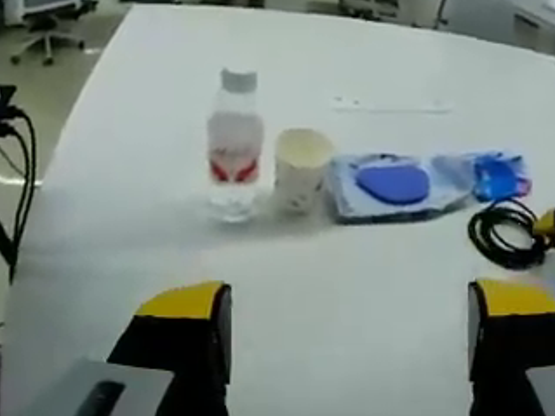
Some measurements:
**Question:** What's the z-distance of the white table at <355, 301> from the camera?
A) 513 millimetres
B) 261 millimetres
C) 366 millimetres
D) 720 millimetres
**Answer:** C)

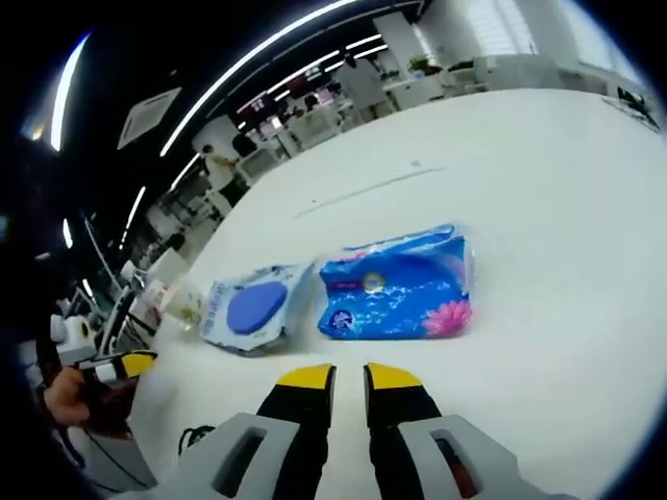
**Question:** What's the z-distance of the wet-wipe pack at <250, 309> from the camera?
A) 529 millimetres
B) 369 millimetres
C) 756 millimetres
D) 258 millimetres
**Answer:** D)

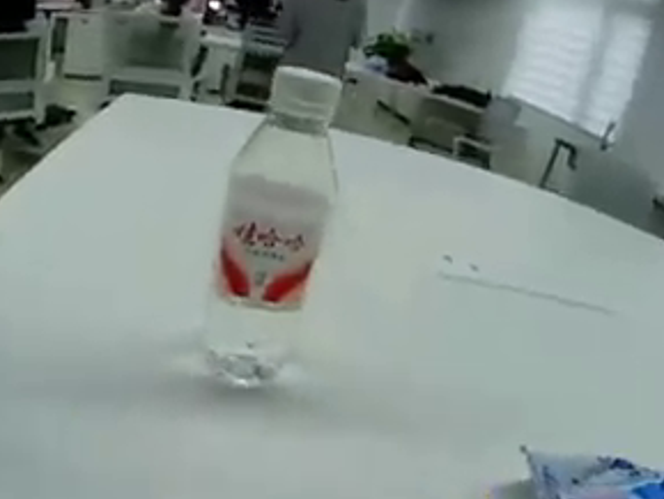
**Question:** What's the z-distance of pixel <495, 484> from the camera?
A) 265 millimetres
B) 452 millimetres
**Answer:** A)

